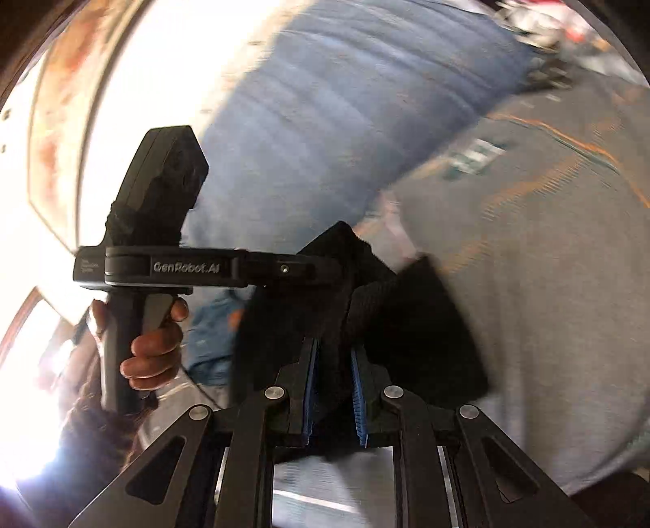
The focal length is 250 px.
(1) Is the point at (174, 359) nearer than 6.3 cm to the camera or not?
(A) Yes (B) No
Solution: (B)
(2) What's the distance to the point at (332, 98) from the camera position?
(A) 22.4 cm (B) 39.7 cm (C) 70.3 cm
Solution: (B)
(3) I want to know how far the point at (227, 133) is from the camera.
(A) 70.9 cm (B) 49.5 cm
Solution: (B)
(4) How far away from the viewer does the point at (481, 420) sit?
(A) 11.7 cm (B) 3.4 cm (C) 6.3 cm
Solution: (C)
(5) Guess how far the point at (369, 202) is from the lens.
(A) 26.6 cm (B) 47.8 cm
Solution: (B)
